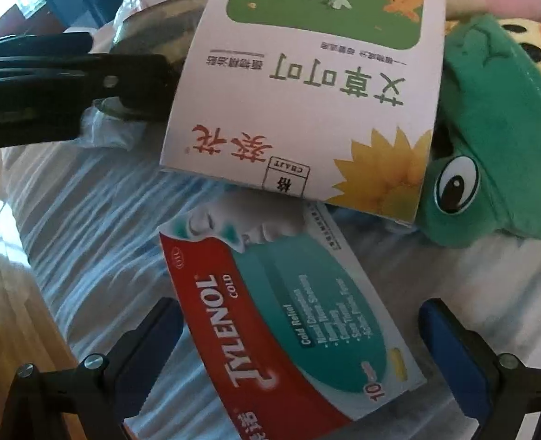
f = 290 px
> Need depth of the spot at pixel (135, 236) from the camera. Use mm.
141mm
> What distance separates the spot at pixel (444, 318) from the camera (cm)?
8.3cm
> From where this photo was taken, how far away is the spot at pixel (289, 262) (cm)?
10.7cm
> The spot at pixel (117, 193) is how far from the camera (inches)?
6.1in
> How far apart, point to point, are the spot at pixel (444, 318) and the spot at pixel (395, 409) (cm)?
4.2cm
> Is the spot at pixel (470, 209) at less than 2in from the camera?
no
